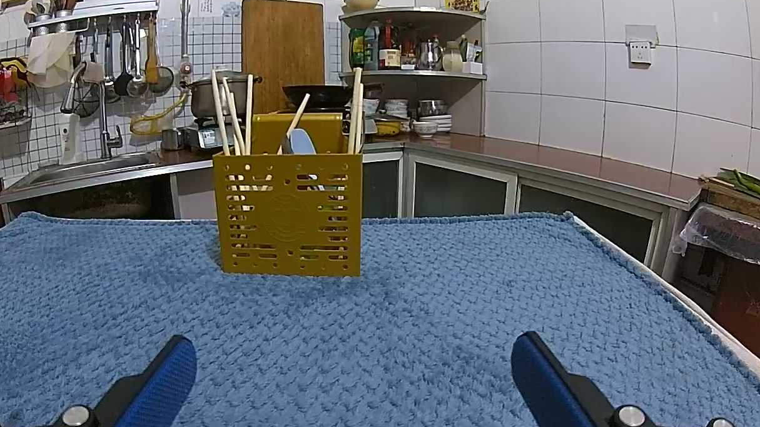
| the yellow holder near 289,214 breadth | 15.0 cm. |
